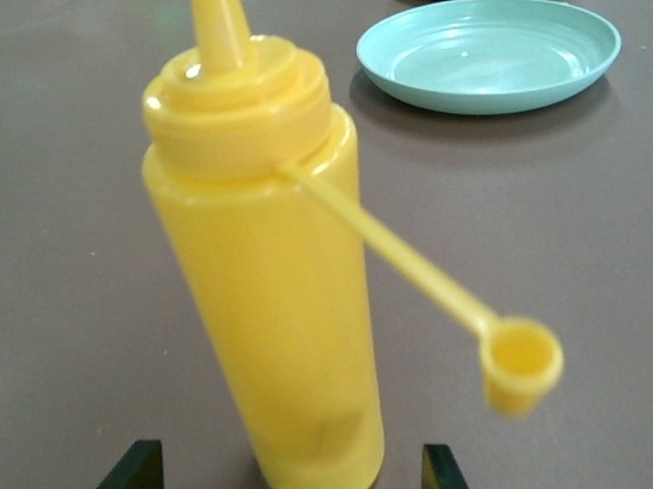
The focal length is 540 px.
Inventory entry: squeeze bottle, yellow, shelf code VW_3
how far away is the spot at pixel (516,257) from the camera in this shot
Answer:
Approx. 27.4 centimetres.
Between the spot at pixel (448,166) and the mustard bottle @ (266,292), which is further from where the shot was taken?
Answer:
The spot at pixel (448,166).
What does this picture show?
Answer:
It shows a yellow squeeze bottle between two dark gripper tips on a grayish-brown surface, with a light turquoise plate in the background.
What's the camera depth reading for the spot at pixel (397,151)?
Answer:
Approx. 36.3 centimetres.
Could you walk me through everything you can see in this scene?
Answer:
A yellow plastic squeeze bottle stands on a plain grayish-brown surface, with its cap hanging out to the side on a strap. Behind it to the right is a shallow turquoise plate. Two dark gripper tips poke in at the bottom edge, one on either side of the bottle.
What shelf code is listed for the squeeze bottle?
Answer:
The listed shelf code is VW_3.
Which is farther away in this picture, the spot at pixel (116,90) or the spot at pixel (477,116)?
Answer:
The spot at pixel (116,90).
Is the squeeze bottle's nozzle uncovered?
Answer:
Yes, it's uncovered.
